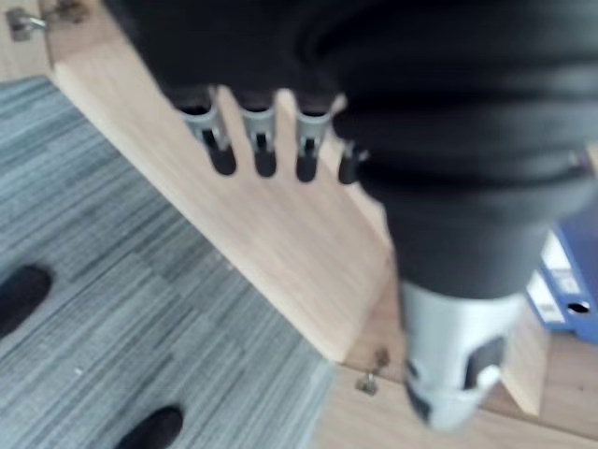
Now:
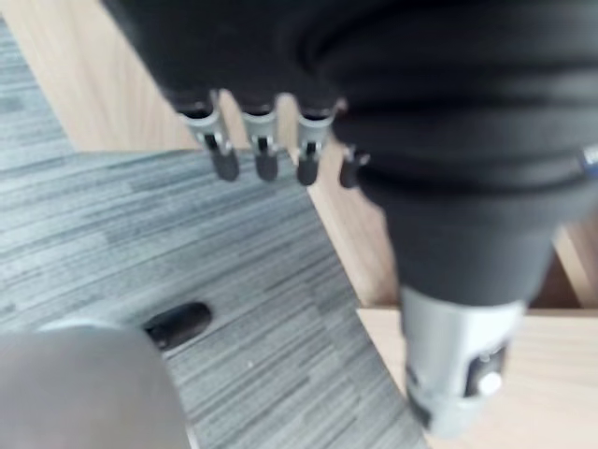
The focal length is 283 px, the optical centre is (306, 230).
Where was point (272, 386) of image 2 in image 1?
[122, 382]
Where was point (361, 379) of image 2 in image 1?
[242, 331]
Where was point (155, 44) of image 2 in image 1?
on the gripper
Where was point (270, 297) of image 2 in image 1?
[84, 286]
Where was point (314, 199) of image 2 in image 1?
[115, 143]
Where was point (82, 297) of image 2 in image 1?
out of view
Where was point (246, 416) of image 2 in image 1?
[95, 426]
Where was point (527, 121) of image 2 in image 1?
on the gripper
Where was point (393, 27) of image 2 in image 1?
on the gripper
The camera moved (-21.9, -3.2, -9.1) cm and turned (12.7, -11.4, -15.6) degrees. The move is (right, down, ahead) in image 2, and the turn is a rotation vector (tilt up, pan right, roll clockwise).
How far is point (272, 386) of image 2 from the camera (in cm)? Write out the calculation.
Same point in image 1: (122, 382)
Lens distortion: small
With the camera's turn undone = (122, 382) rotated by (-12.7, 11.4, 15.6) degrees = (135, 397)
Shift in x = 135 - 272 = -137 px
Pixels from centre = 135 - 306 = -171 px
Depth = (focal length * move right - pixels from centre * move ahead) / shift = (283 * (-21.9) - (-171) * (-9.1)) / (-137) = (-6197.7 - 1556.1) / (-137) = -7753.8 / (-137) = 56.6 cm
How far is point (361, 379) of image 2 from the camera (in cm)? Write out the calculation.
Same point in image 1: (242, 331)
Lens distortion: small
With the camera's turn undone = (242, 331) rotated by (-12.7, 11.4, 15.6) degrees = (260, 387)
Shift in x = 260 - 361 = -101 px
Pixels from centre = 260 - 306 = -46 px
Depth = (focal length * move right - pixels from centre * move ahead) / shift = (283 * (-21.9) - (-46) * (-9.1)) / (-101) = (-6197.7 - 418.6) / (-101) = -6616.3 / (-101) = 65.5 cm
